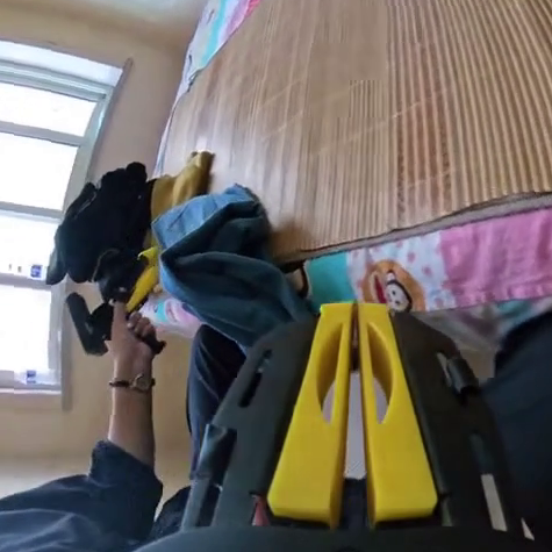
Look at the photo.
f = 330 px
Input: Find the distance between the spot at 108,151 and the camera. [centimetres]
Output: Close to 170 centimetres.
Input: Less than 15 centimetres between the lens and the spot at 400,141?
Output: no
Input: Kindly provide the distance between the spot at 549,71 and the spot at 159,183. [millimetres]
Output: Estimated: 927 millimetres.
